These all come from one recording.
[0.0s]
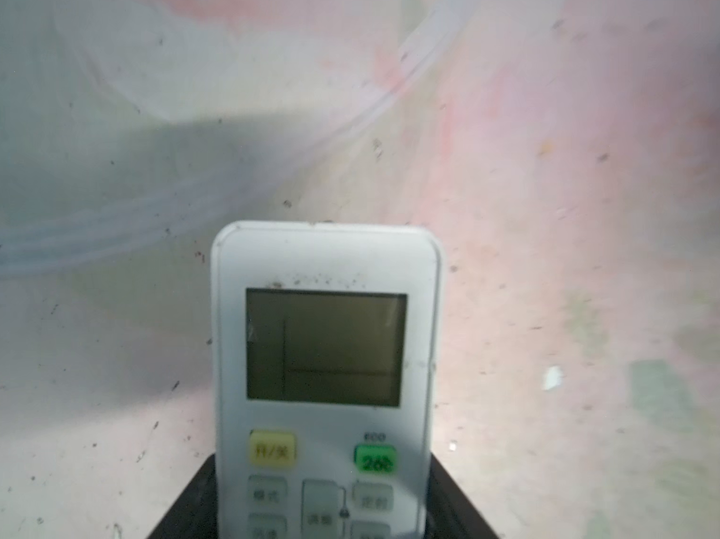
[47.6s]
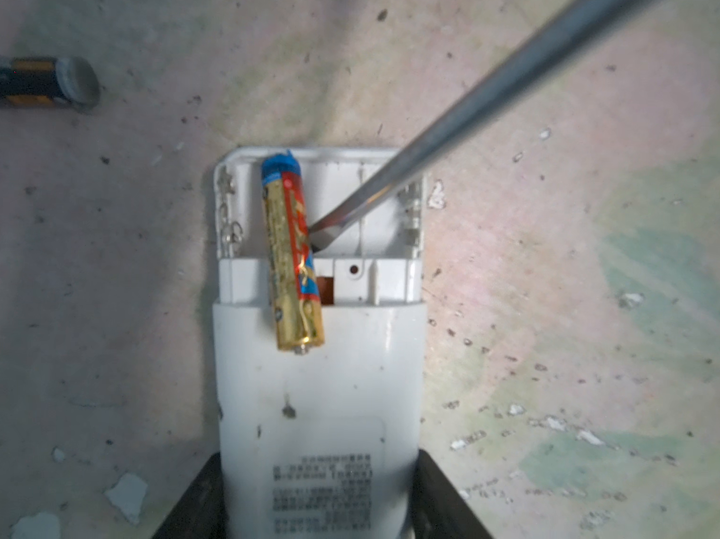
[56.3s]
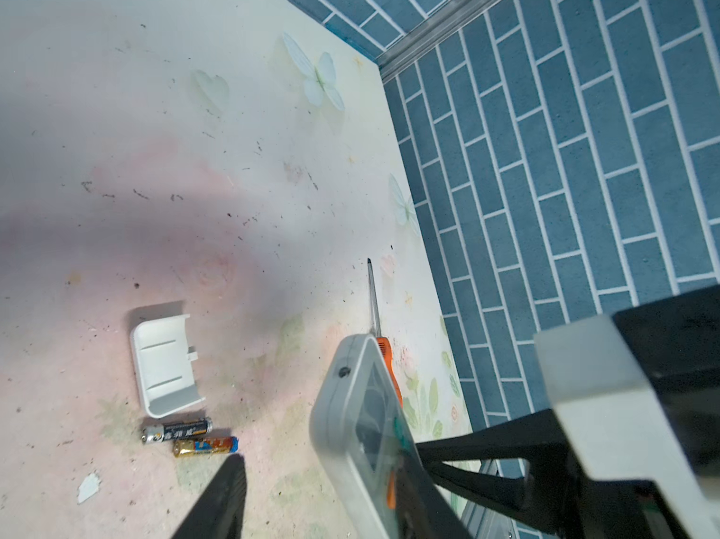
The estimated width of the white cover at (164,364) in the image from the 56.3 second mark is 36 mm.
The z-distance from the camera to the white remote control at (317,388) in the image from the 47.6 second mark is 76 mm.
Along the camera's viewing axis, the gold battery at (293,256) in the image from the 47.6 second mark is 68 mm out.
